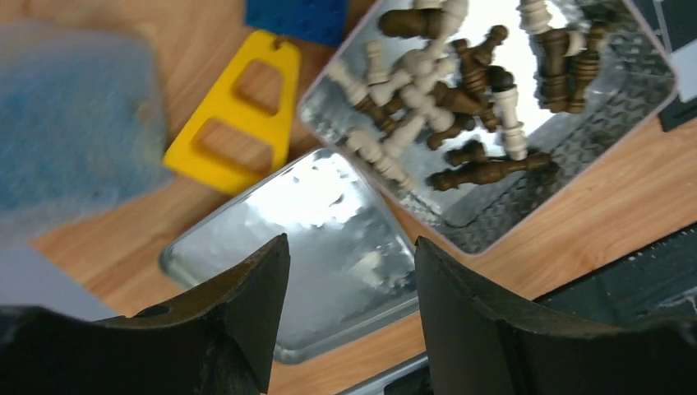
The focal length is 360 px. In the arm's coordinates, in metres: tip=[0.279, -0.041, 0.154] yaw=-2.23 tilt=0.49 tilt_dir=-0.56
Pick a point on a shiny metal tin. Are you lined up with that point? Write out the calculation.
Shiny metal tin: at (316, 203)
Where the gripper would land: (361, 162)
Gap right in the image ≈ -0.037 m
Gap up in the image ≈ -0.042 m
Image right, in the arm's axes = (cos(yaw), sin(yaw)) = (cos(-2.23), sin(-2.23)) = (-0.612, -0.790)
Image up, in the arm's axes = (-sin(yaw), cos(yaw)) = (0.790, -0.612)
Move = gap right × image right + gap up × image up = -0.037 × (-0.612, -0.790) + (-0.042) × (0.790, -0.612) = (-0.011, 0.055) m
Target = tip + move = (0.279, -0.041) + (-0.011, 0.055) = (0.268, 0.014) m
Length of the move = √((-0.011)² + 0.055²) = 0.056 m
Lined up (within 0.02 m)? 0.056 ≥ 0.02, so no
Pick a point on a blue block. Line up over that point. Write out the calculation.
Blue block: at (308, 20)
Where the gripper would land: (361, 162)
Gap right in the image ≈ -0.035 m
Gap up in the image ≈ 0.091 m
Image right, in the arm's axes = (cos(yaw), sin(yaw)) = (cos(-2.23), sin(-2.23)) = (-0.612, -0.790)
Image up, in the arm's axes = (-sin(yaw), cos(yaw)) = (0.790, -0.612)
Move = gap right × image right + gap up × image up = -0.035 × (-0.612, -0.790) + 0.091 × (0.790, -0.612) = (0.093, -0.028) m
Target = tip + move = (0.279, -0.041) + (0.093, -0.028) = (0.372, -0.069) m
Length of the move = √(0.093² + (-0.028)²) = 0.097 m
Already lined up (within 0.02 m)? 0.097 ≥ 0.02, so no
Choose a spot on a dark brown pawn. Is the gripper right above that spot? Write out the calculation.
Dark brown pawn: at (405, 24)
Where the gripper would land: (361, 162)
Gap right in the image ≈ 0.026 m
Gap up in the image ≈ 0.090 m
Image right, in the arm's axes = (cos(yaw), sin(yaw)) = (cos(-2.23), sin(-2.23)) = (-0.612, -0.790)
Image up, in the arm's axes = (-sin(yaw), cos(yaw)) = (0.790, -0.612)
Move = gap right × image right + gap up × image up = 0.026 × (-0.612, -0.790) + 0.090 × (0.790, -0.612) = (0.055, -0.076) m
Target = tip + move = (0.279, -0.041) + (0.055, -0.076) = (0.334, -0.117) m
Length of the move = √(0.055² + (-0.076)²) = 0.094 m
Lined up (within 0.02 m)? 0.094 ≥ 0.02, so no
